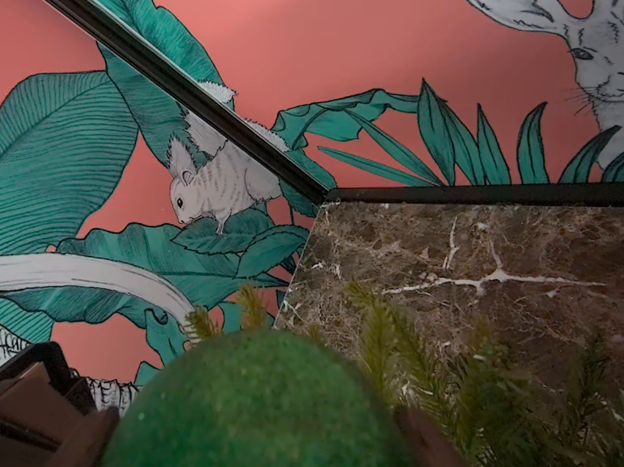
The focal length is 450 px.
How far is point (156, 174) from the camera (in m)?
0.74
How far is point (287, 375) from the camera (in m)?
0.07
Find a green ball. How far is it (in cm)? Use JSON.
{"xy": [257, 462], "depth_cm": 6.5}
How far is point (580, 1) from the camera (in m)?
0.34
